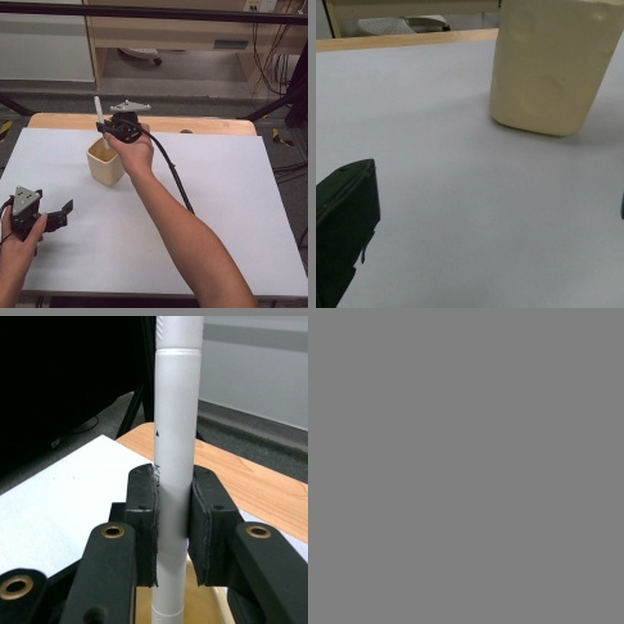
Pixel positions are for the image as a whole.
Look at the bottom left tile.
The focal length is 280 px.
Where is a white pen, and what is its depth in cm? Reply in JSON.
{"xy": [176, 445], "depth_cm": 8.4}
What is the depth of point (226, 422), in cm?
155.4
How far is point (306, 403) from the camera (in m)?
1.20
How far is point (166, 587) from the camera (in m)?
0.10
